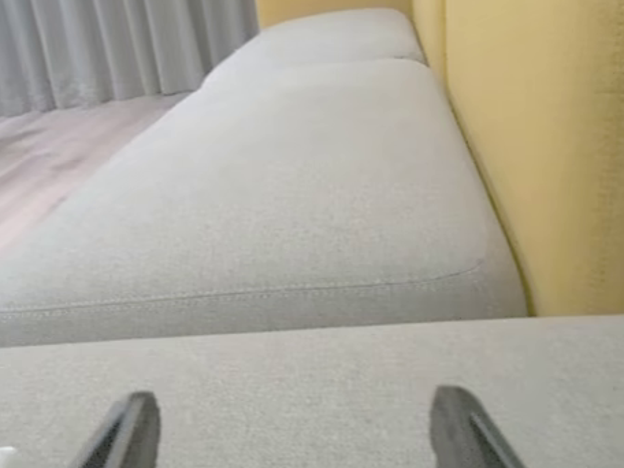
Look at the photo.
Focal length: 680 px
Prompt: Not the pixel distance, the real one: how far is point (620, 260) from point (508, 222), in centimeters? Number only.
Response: 21.9

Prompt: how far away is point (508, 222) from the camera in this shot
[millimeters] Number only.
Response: 735

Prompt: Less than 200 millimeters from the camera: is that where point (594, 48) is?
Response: No

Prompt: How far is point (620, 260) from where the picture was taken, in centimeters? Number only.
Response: 51.9

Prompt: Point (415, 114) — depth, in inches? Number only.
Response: 41.2

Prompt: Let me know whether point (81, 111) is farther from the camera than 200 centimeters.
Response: Yes

